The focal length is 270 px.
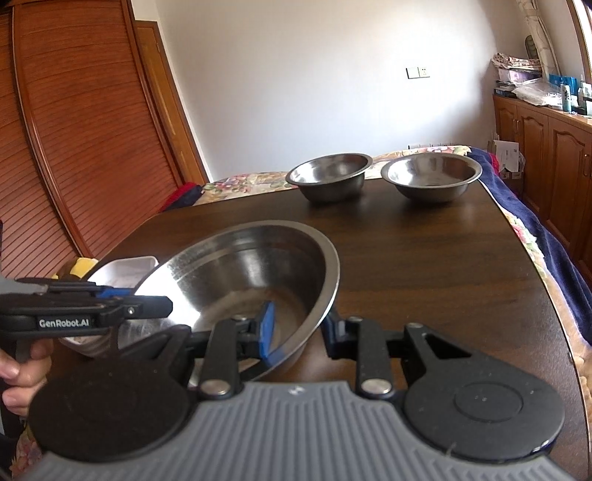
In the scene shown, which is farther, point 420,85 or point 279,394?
point 420,85

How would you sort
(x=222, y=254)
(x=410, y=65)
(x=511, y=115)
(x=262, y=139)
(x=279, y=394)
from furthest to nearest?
(x=262, y=139) > (x=410, y=65) > (x=511, y=115) > (x=222, y=254) > (x=279, y=394)

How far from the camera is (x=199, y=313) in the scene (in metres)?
0.20

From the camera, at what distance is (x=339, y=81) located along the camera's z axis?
1.75m

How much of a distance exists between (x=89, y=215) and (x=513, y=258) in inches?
48.49

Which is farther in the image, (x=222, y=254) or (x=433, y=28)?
(x=433, y=28)

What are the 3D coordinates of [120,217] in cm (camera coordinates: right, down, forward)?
(-77.2, -11.3, 101.6)

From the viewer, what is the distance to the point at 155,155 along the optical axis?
122.1 cm

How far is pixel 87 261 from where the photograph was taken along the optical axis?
675mm

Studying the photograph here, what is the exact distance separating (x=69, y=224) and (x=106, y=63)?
2.566 feet

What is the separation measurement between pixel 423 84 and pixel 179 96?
6.623ft

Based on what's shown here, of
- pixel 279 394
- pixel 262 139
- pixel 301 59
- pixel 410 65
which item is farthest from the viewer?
pixel 262 139

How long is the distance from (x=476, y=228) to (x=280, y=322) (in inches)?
8.73

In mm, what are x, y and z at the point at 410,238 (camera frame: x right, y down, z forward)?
(115, -5, 266)

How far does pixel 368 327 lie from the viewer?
86 mm

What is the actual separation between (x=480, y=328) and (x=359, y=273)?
120 millimetres

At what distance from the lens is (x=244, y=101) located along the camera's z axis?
2.00m

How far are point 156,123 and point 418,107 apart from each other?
1736mm

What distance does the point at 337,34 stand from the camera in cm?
154.4

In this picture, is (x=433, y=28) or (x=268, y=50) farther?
(x=268, y=50)

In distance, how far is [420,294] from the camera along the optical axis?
20.2 cm

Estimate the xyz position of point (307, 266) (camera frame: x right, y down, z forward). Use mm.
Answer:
(6, 15, 180)

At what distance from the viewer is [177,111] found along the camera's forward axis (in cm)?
202.6
